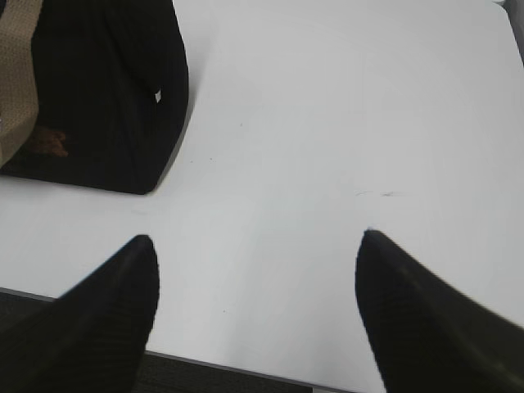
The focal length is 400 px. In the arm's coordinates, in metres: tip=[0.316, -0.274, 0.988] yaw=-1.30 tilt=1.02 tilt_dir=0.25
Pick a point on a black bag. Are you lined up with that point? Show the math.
Black bag: pixel (106, 90)
Where the gripper would land, going straight down: (247, 382)
Gap right in the image ≈ -0.106 m
Gap up in the image ≈ 0.178 m
Image right, in the arm's axes = (cos(yaw), sin(yaw)) = (cos(-1.30), sin(-1.30)) = (0.267, -0.964)
Image up, in the arm's axes = (-sin(yaw), cos(yaw)) = (0.964, 0.267)
Move = gap right × image right + gap up × image up = -0.106 × (0.267, -0.964) + 0.178 × (0.964, 0.267) = (0.143, 0.150) m
New position = tip + move = (0.316, -0.274) + (0.143, 0.150) = (0.459, -0.124) m
Distance to move = √(0.143² + 0.150²) = 0.207 m
Lined up (within 0.02 m)? 0.207 ≥ 0.02, so no
